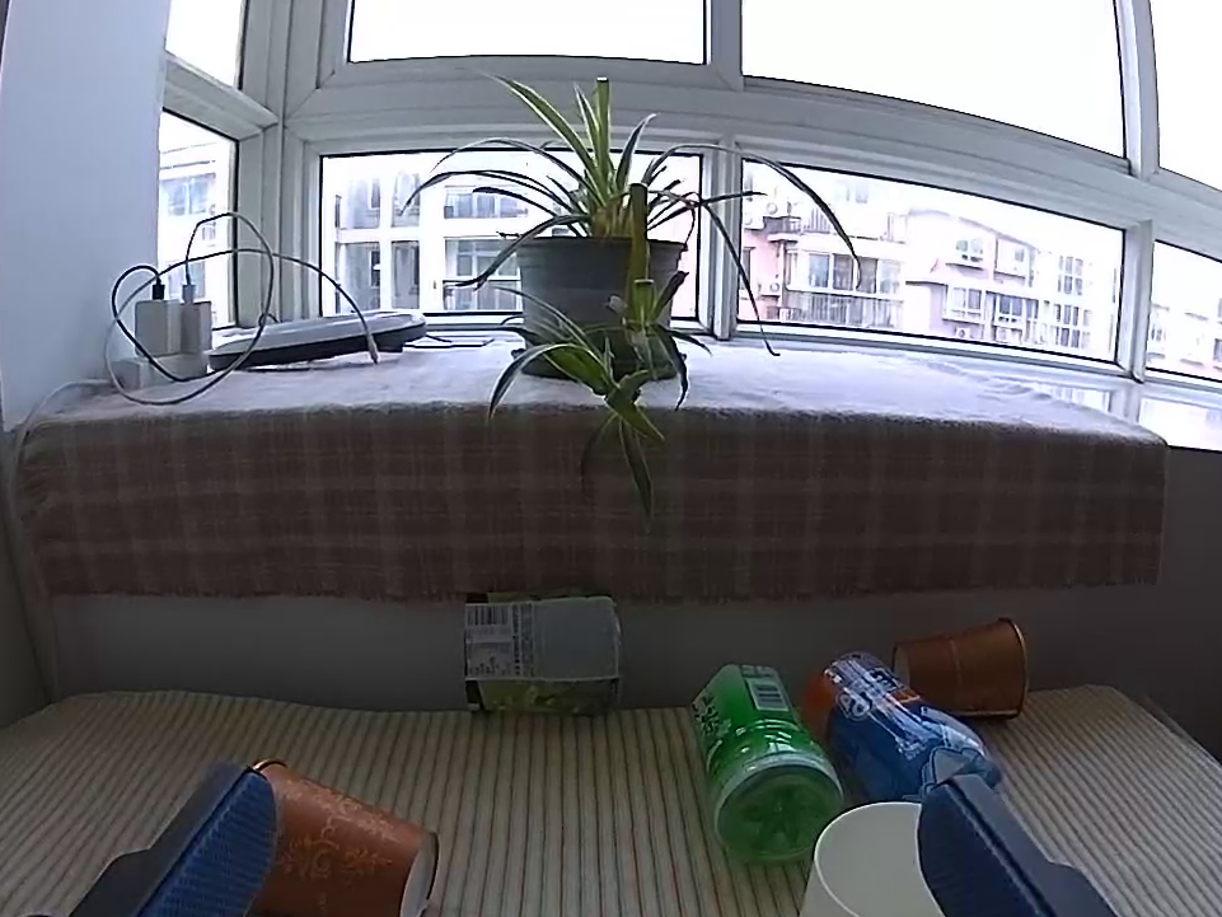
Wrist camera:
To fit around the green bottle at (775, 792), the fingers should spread 2.3 inches.
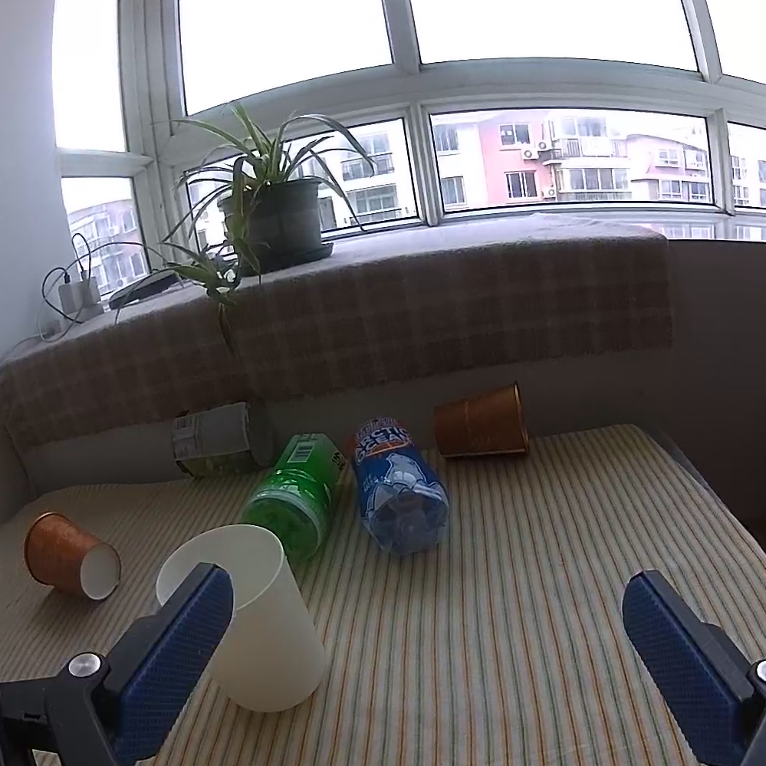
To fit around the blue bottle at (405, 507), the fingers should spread 2.4 inches.
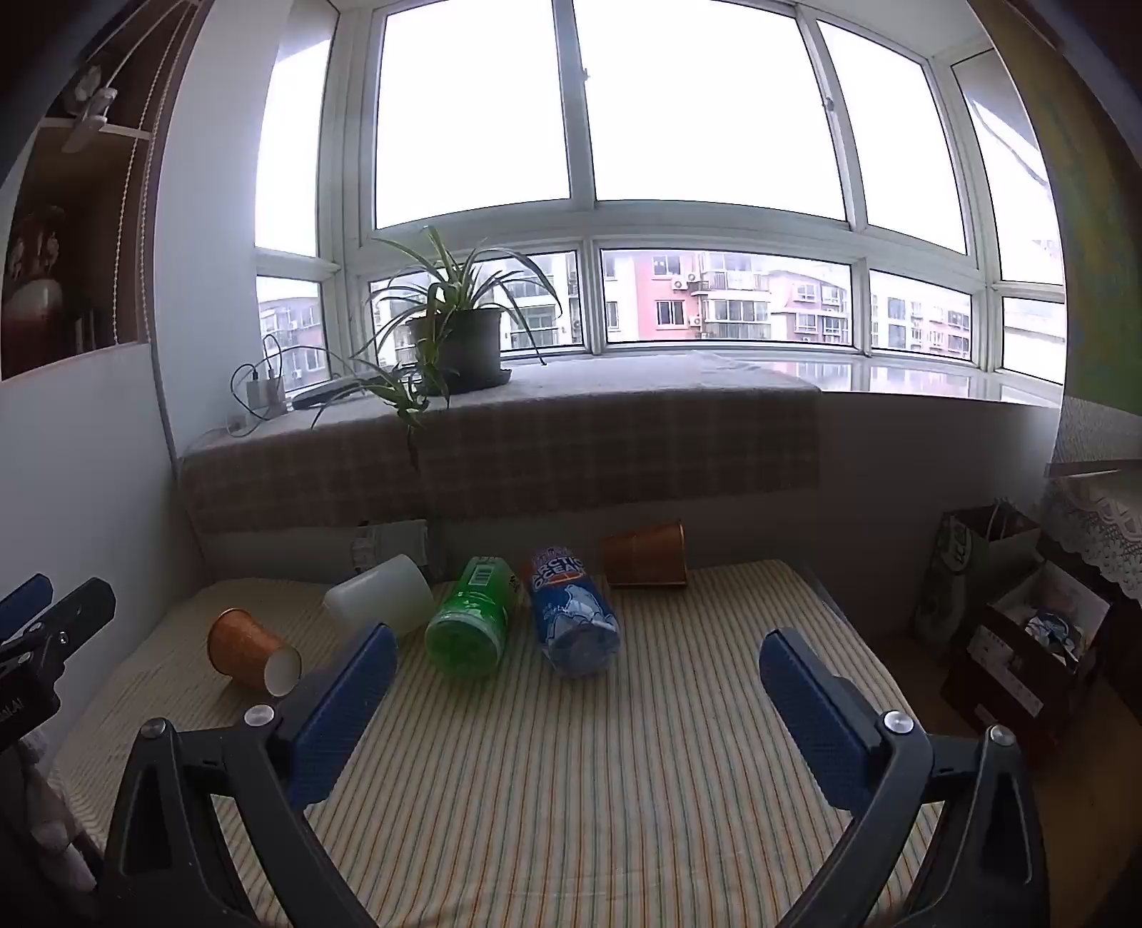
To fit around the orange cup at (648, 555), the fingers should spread 2.3 inches.
